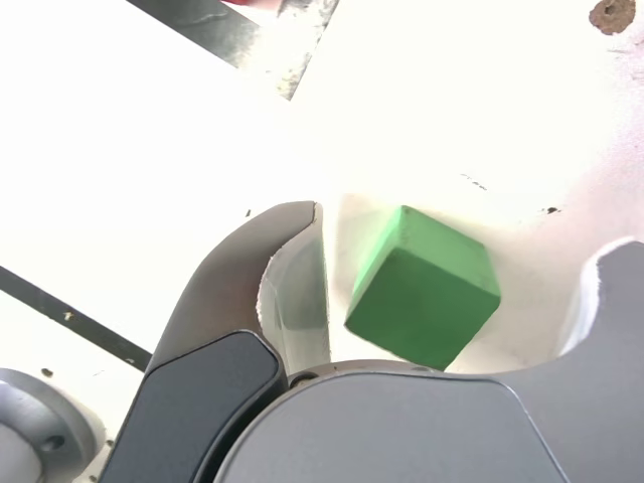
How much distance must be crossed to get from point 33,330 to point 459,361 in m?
0.258

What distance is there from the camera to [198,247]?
0.192 m

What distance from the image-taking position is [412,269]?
12.5 centimetres

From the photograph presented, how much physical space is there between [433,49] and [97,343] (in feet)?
0.797

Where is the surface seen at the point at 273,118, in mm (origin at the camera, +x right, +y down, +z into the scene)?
(-18, -50, 157)

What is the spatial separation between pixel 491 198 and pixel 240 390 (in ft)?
0.411

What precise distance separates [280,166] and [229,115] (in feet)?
0.095

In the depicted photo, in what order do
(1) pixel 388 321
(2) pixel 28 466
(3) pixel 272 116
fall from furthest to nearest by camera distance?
(2) pixel 28 466 → (3) pixel 272 116 → (1) pixel 388 321

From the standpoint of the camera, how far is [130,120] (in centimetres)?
17.2

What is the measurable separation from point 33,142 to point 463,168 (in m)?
0.198

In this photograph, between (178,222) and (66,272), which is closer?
(178,222)

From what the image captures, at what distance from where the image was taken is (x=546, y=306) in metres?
0.164

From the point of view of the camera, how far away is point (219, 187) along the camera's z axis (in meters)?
0.176

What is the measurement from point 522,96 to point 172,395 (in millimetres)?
140

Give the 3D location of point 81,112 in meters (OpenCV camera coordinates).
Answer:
(-0.107, -0.059, 0.176)

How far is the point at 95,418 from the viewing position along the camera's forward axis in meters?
0.275

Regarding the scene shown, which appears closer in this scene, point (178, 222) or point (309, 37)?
point (309, 37)

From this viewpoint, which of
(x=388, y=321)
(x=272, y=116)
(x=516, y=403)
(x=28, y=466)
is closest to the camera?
(x=516, y=403)

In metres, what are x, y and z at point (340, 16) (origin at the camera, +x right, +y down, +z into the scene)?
(0.008, -0.079, 0.137)

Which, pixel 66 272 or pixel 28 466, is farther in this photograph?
pixel 28 466

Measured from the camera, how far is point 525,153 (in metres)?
0.142

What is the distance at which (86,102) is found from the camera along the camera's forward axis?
0.173 meters

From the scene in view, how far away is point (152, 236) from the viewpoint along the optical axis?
0.643ft
